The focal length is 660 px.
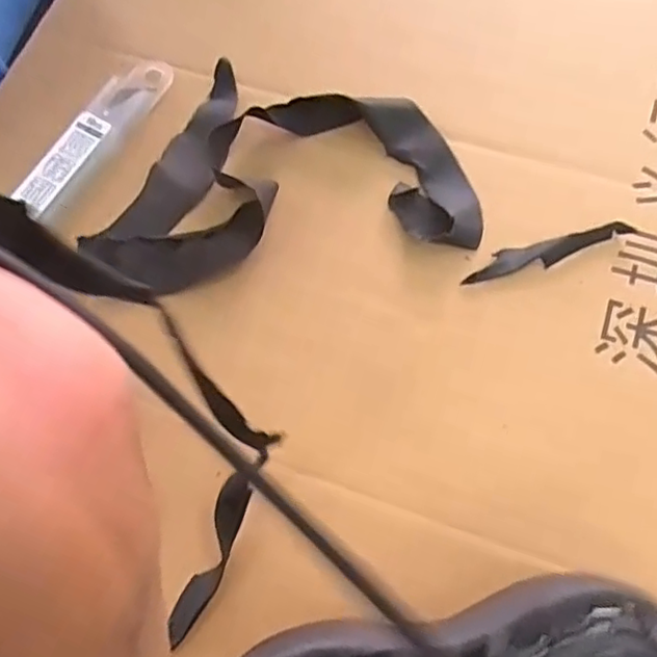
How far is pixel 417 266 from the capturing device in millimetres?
292

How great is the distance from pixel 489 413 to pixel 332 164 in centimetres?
13.7

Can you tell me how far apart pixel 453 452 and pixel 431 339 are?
0.158 ft

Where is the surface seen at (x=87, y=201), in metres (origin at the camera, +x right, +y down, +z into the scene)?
(-0.113, -0.060, 0.307)

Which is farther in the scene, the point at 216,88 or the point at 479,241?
the point at 216,88

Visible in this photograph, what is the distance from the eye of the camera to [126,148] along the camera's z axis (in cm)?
31.7

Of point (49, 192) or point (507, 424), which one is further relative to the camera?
point (49, 192)

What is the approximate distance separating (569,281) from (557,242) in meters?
0.018

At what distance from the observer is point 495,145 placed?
1.045 feet

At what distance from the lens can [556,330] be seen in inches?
10.99

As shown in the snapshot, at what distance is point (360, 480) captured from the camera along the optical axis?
0.850 feet

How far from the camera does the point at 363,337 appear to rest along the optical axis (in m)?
0.276

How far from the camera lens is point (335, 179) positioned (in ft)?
1.019

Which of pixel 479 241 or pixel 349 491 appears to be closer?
pixel 349 491

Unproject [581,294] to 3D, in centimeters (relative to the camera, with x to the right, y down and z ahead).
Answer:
(11.0, -1.5, 28.4)

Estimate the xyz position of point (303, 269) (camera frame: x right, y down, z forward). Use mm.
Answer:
(-11, -26, 287)

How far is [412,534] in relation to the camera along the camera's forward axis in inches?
10.12

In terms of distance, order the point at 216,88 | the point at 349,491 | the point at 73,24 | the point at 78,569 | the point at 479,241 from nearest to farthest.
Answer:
1. the point at 78,569
2. the point at 349,491
3. the point at 479,241
4. the point at 216,88
5. the point at 73,24

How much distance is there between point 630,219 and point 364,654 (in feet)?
0.721

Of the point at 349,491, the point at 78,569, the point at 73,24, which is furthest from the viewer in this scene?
the point at 73,24

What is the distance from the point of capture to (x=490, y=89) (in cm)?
33.9

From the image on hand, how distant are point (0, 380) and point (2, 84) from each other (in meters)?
0.327

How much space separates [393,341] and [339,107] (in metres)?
0.123
